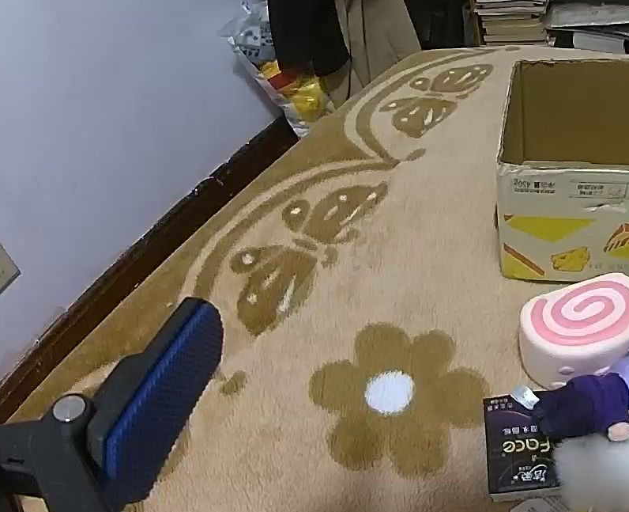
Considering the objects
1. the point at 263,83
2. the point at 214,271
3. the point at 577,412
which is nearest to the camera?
the point at 577,412

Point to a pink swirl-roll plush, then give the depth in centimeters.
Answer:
(582, 329), 24.7 centimeters

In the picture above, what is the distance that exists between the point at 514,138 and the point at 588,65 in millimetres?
91

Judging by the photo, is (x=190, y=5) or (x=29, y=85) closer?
(x=29, y=85)

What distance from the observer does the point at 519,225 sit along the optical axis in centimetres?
29.8

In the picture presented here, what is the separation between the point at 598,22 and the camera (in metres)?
0.98

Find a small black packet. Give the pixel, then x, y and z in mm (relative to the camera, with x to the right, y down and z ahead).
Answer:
(511, 448), at (102, 112, 244)

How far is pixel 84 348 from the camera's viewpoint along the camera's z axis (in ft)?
1.46

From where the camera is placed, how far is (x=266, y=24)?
121.6cm

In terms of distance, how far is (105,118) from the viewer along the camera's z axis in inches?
43.18

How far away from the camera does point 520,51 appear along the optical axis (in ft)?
2.04

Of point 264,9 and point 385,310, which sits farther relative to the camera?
point 264,9

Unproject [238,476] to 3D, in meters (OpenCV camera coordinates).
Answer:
(-0.057, 0.148, 0.302)

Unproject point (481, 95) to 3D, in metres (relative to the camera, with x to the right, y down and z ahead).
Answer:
(0.201, -0.194, 0.545)

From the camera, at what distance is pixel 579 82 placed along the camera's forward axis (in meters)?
0.34

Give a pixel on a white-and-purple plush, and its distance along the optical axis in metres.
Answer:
(602, 444), 0.201 metres

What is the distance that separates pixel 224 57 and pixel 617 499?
4.424ft

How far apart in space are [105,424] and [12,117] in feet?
3.66

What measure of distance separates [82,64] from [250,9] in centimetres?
51.3

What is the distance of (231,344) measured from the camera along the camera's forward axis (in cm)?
39.4
